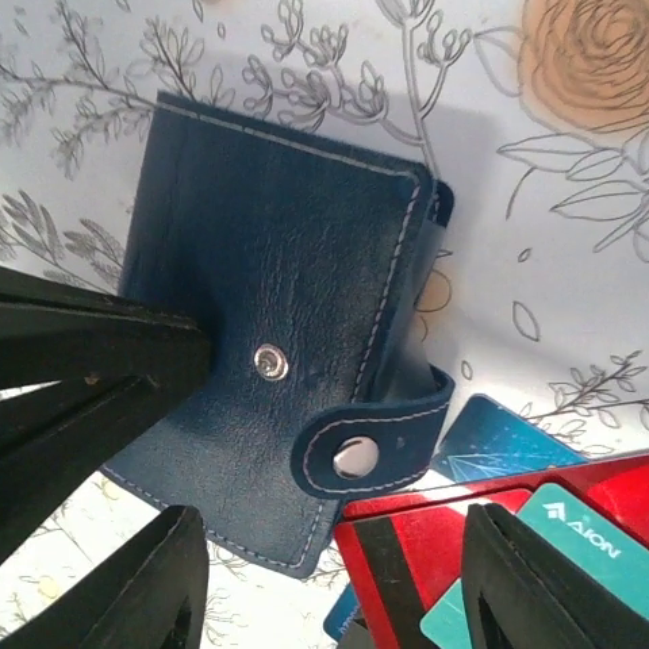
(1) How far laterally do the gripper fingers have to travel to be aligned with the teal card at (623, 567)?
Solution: Right: 0.064 m.
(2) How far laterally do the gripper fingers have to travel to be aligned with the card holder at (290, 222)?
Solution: Left: 0.012 m.
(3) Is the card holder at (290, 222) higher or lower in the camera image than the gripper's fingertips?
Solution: Higher.
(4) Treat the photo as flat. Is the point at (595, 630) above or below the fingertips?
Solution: Below.
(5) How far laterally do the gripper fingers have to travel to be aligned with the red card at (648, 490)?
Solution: Right: 0.067 m.
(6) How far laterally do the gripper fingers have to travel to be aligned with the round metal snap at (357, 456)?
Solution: Right: 0.003 m.
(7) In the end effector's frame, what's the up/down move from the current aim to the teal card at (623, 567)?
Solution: Down: 0.032 m.
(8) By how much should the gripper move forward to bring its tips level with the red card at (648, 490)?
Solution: 0.029 m.
